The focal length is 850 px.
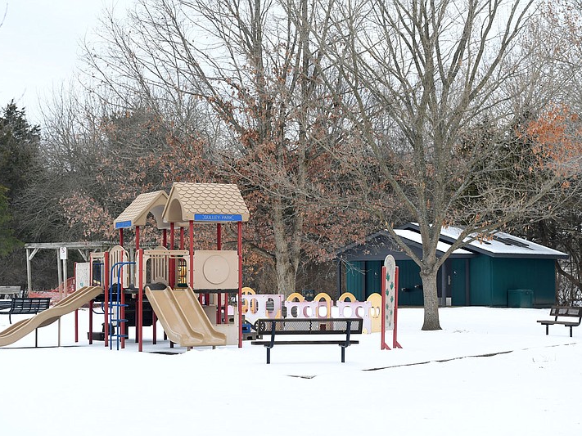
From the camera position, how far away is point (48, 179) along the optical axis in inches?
1916

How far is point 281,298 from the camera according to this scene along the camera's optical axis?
74.0 ft

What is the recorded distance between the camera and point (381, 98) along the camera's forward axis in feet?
78.4

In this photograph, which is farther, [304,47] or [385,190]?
[385,190]

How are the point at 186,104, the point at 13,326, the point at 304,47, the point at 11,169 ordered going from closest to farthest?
1. the point at 13,326
2. the point at 304,47
3. the point at 186,104
4. the point at 11,169

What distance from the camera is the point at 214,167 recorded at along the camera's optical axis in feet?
92.2

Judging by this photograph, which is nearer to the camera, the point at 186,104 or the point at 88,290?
the point at 88,290

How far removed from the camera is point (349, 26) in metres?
22.4

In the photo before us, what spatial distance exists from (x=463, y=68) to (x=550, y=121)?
639 cm

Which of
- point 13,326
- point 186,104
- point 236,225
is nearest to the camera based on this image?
point 13,326

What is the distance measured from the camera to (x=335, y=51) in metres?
22.8

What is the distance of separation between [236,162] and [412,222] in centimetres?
1289

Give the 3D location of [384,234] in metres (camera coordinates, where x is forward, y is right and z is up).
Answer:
(35.06, 3.83, -0.67)

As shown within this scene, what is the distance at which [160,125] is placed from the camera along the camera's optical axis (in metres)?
29.3

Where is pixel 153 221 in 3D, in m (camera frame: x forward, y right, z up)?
(33.20, -5.37, -0.13)

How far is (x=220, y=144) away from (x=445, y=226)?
10.1 m

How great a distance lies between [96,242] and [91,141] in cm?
1050

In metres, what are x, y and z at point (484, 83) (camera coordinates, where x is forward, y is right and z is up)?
(21.78, 4.92, 3.44)

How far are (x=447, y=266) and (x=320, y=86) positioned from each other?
10602 mm

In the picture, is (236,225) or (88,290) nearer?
(88,290)

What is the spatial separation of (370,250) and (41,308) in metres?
13.8

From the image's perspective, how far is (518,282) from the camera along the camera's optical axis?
35708 mm

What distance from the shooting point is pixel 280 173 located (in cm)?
2312
